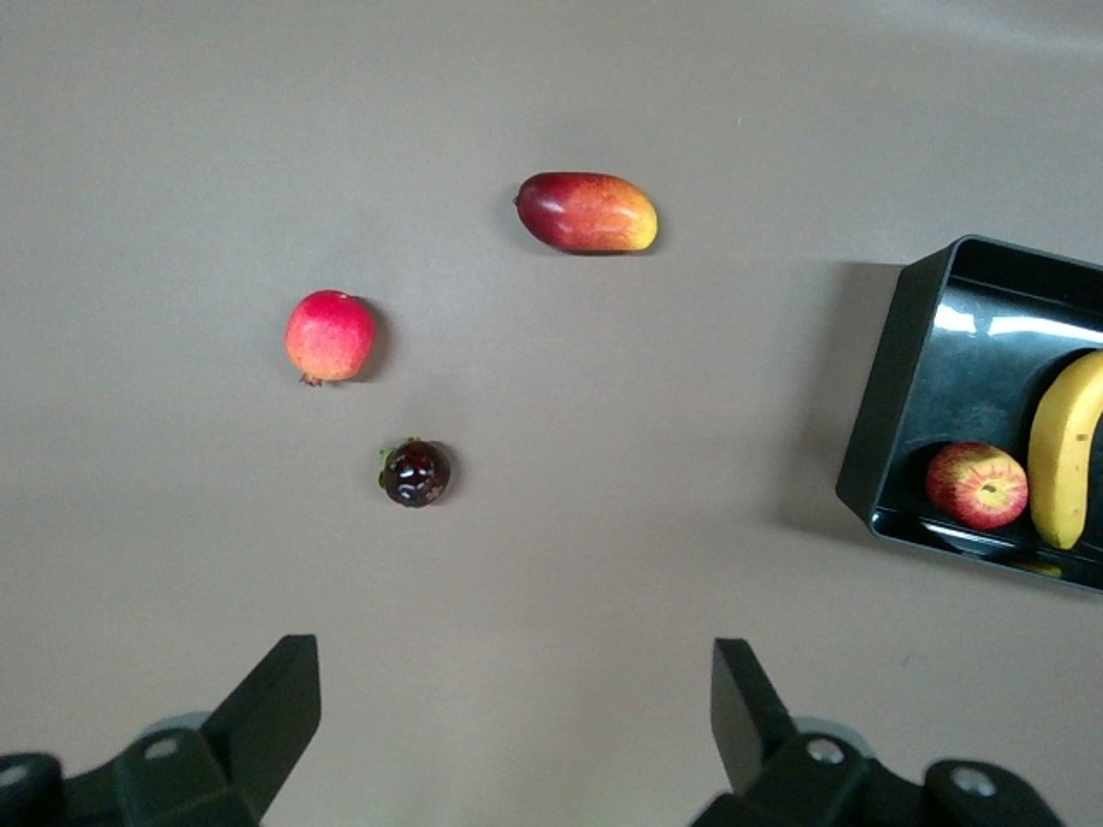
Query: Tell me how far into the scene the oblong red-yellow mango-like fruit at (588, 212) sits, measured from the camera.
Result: Estimated at 0.554 metres.
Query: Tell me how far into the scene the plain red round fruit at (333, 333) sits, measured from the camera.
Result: Estimated at 0.567 metres.
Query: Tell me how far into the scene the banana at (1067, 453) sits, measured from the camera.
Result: Estimated at 0.568 metres.
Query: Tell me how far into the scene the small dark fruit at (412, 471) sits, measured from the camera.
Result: Estimated at 0.593 metres.
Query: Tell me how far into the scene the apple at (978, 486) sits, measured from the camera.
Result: Estimated at 0.555 metres.
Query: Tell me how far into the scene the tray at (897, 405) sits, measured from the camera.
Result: Estimated at 0.531 metres.
